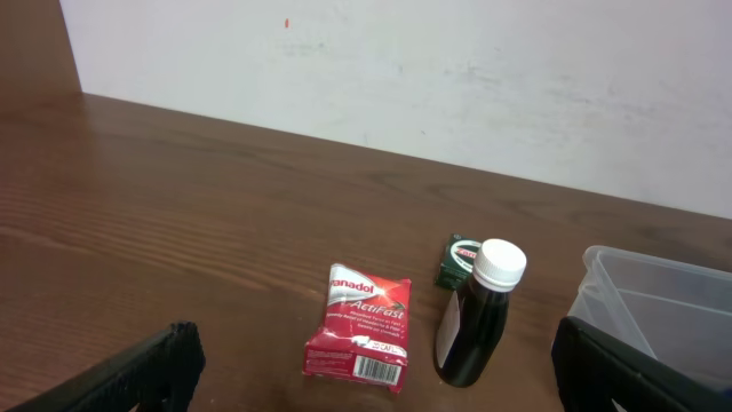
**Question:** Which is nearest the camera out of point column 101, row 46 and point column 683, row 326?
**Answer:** Point column 683, row 326.

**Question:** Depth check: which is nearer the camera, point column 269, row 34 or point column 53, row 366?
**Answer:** Point column 53, row 366.

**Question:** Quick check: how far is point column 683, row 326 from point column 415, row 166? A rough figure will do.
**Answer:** 38 cm.

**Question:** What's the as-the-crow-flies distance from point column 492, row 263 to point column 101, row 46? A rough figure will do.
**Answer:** 69 cm.

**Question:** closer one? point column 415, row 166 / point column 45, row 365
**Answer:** Point column 45, row 365.

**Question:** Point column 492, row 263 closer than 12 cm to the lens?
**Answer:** Nope.

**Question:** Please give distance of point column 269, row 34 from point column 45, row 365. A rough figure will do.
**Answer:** 48 cm.

